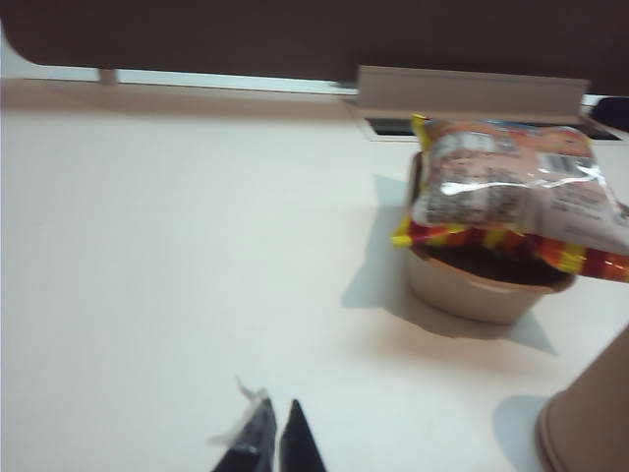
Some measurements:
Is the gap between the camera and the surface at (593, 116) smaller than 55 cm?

nope

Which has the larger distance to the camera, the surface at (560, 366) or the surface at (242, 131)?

The farther one is the surface at (242, 131).

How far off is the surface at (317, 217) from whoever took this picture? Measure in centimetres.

It's about 38.2 cm away.

